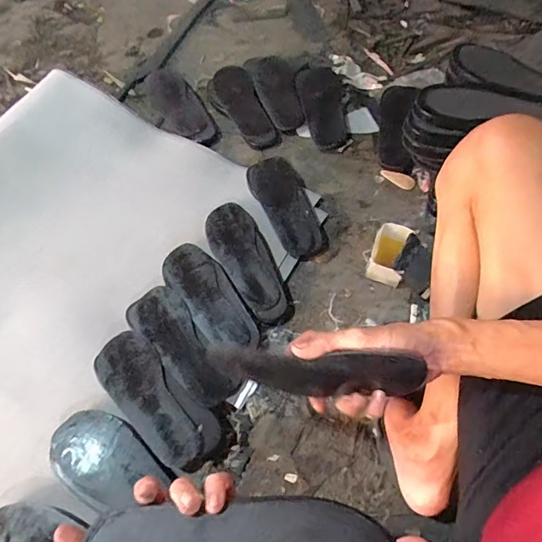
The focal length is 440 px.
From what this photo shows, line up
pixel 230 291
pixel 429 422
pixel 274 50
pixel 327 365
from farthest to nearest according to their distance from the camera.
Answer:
pixel 274 50 → pixel 230 291 → pixel 429 422 → pixel 327 365

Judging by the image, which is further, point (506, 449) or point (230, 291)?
point (230, 291)

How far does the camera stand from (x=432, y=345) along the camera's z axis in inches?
16.75

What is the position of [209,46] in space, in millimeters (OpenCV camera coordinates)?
(-161, -586, 1139)

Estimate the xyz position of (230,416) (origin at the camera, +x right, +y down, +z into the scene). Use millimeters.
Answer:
(-65, 232, 696)

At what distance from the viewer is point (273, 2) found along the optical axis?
1.209 meters

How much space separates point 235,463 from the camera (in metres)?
0.653

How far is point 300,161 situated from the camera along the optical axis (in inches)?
37.13

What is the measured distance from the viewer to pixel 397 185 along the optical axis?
2.998ft

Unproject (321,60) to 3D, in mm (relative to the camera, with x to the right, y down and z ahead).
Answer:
(128, -531, 1100)

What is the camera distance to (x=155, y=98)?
3.415 feet

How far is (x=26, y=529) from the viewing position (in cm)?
57.1

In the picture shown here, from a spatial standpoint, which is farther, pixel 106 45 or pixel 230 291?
pixel 106 45

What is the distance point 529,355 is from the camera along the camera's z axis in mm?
409

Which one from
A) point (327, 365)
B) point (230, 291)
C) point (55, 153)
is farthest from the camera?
point (55, 153)

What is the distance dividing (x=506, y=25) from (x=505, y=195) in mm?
937

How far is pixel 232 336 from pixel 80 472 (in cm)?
29.0

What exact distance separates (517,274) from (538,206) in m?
0.076

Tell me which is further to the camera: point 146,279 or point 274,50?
point 274,50

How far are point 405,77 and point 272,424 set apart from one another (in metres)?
0.879

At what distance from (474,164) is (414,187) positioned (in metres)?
0.447

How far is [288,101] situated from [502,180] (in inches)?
25.67

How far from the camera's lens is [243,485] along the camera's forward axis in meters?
0.631
